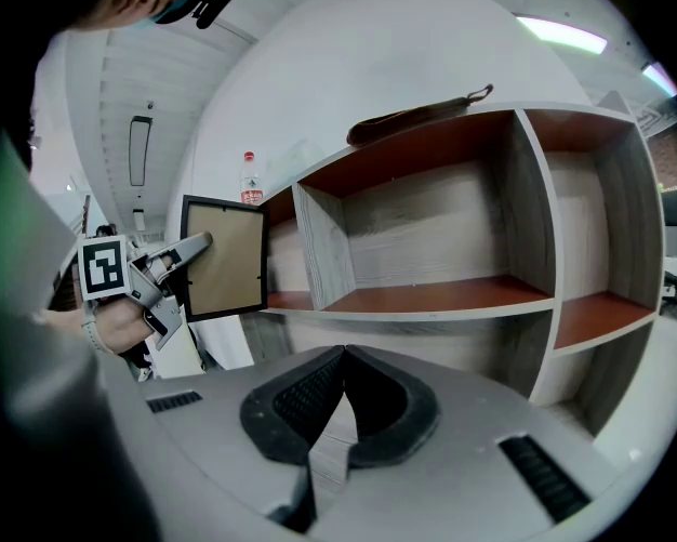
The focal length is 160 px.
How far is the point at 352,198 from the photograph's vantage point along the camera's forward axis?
0.328 m

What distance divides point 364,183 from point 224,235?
265 millimetres

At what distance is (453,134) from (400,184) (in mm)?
136

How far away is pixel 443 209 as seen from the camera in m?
0.241

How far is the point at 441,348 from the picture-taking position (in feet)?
0.911

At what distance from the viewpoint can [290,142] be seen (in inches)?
15.43

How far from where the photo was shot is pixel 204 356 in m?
1.466

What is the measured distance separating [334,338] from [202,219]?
38.9 centimetres

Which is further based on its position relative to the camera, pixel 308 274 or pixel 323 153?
pixel 323 153

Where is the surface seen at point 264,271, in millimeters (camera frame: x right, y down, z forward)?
(-148, 0, 311)

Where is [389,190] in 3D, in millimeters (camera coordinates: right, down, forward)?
(98, -152, 284)

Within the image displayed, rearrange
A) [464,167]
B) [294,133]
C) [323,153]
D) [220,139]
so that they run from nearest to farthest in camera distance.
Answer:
[464,167], [323,153], [294,133], [220,139]

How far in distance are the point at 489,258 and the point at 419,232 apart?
0.428 feet

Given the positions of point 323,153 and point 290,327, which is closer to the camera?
point 323,153

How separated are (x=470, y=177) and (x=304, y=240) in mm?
296

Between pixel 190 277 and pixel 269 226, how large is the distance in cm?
29.5

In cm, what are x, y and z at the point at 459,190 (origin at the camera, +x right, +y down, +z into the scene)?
(20.3, -13.5, 22.1)

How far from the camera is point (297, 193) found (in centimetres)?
23.3

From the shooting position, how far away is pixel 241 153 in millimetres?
533

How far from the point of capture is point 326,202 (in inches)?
11.53

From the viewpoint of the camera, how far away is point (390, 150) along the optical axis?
0.588 ft

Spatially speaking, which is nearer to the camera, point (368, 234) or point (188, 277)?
point (188, 277)

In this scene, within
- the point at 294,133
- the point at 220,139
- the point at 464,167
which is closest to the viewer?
the point at 464,167
